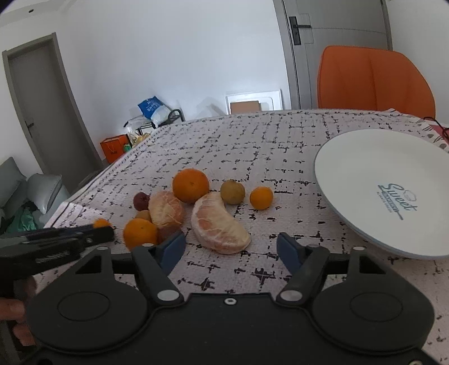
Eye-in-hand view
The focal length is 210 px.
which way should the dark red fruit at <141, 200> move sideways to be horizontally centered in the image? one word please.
right
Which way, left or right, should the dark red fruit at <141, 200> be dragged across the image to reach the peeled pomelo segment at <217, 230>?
right
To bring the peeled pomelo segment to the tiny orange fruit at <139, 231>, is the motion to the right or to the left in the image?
left
